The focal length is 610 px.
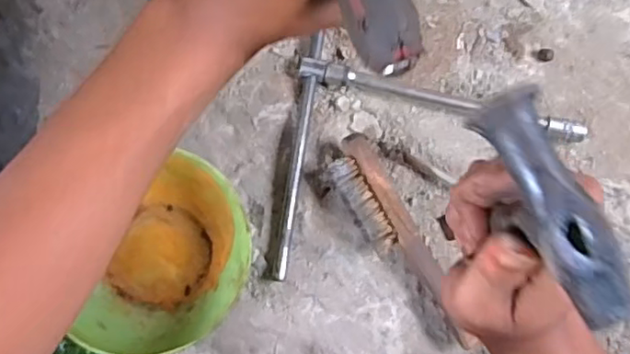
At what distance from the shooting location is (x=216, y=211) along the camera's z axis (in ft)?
2.036

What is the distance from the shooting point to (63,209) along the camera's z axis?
0.933 feet

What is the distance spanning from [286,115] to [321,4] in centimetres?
36.5

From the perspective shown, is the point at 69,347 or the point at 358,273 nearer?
the point at 69,347

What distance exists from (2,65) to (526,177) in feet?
1.576

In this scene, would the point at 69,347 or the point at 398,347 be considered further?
the point at 398,347

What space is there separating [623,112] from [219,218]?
1.422 feet

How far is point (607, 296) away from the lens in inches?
8.57

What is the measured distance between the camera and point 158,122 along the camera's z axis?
294 mm

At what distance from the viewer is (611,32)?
66.1cm

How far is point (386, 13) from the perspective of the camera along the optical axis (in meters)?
0.259

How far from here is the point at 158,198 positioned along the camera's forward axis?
2.111 ft

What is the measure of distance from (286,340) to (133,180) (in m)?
0.360

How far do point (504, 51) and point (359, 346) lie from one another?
1.141 ft

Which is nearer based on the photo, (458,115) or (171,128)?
(171,128)

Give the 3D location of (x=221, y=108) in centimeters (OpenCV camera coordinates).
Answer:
(-9.9, -7.3, 65.0)

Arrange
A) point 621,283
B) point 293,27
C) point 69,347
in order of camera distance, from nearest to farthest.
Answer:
1. point 621,283
2. point 293,27
3. point 69,347

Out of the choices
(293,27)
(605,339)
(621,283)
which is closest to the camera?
(621,283)

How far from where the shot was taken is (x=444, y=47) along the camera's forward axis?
65.9 centimetres

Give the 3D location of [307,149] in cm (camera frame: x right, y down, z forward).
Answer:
(-0.8, -2.9, 63.9)

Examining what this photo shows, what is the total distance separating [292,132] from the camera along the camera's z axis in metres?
0.648

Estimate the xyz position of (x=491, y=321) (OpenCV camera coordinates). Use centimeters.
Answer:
(8.0, 6.6, 27.9)

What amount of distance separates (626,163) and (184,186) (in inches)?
17.93
